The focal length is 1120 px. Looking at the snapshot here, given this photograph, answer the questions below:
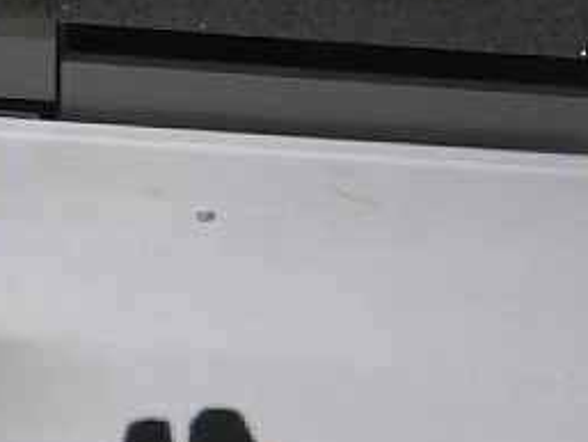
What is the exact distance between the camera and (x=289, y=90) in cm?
59.3

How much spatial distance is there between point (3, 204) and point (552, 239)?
0.819 feet

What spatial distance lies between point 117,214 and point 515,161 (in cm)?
21.3

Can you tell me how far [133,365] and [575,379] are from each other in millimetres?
164

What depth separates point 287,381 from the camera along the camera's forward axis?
41.5cm

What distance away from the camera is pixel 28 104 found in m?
0.593

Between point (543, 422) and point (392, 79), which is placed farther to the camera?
point (392, 79)

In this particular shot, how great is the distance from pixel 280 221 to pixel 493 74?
16.1 cm

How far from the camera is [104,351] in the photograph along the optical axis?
418mm

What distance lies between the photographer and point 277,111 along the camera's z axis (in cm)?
59.9

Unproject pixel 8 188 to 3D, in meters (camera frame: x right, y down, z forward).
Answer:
(-0.134, -0.015, 0.517)

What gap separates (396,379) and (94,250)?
0.468ft

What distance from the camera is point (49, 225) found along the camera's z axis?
0.492 meters

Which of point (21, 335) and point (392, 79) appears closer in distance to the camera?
point (21, 335)

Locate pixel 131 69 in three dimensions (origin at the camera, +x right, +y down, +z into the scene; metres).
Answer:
(-0.085, -0.079, 0.584)

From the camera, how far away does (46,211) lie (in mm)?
502

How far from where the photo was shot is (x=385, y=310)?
1.515 feet

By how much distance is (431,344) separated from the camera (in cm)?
44.4

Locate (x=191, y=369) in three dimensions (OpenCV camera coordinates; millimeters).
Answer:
(-38, 55, 414)

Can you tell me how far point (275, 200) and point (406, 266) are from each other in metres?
0.076
